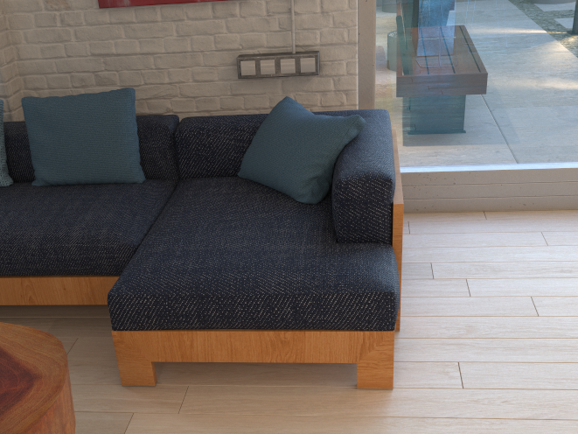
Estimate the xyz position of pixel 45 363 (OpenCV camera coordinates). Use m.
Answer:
(-0.69, 0.41, 2.08)

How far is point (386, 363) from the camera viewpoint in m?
2.61

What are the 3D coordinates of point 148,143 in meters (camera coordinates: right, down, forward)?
(-0.67, -0.34, 3.69)

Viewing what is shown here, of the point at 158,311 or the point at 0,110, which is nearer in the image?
the point at 158,311

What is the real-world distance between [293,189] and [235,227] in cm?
36

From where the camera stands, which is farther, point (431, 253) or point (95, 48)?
point (95, 48)

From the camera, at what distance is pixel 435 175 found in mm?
4143

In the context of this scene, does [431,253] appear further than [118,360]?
Yes

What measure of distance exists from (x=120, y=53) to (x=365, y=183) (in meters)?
1.79

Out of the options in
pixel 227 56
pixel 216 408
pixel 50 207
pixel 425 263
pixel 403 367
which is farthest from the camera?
pixel 227 56

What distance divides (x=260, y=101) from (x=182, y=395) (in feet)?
6.05

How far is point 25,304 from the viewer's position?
3.18m

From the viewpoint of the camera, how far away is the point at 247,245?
285cm

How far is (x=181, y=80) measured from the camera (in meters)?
4.05

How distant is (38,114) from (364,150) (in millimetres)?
1540

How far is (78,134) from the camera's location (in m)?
3.55

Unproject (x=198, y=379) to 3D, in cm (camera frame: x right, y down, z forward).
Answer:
(-33, 60, 278)

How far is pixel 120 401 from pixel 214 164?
1.39 metres

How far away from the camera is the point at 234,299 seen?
258 centimetres

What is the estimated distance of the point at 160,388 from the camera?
273 cm

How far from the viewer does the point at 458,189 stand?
13.7 feet

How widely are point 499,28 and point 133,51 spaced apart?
1800 millimetres

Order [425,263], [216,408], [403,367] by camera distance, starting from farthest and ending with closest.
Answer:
[425,263], [403,367], [216,408]
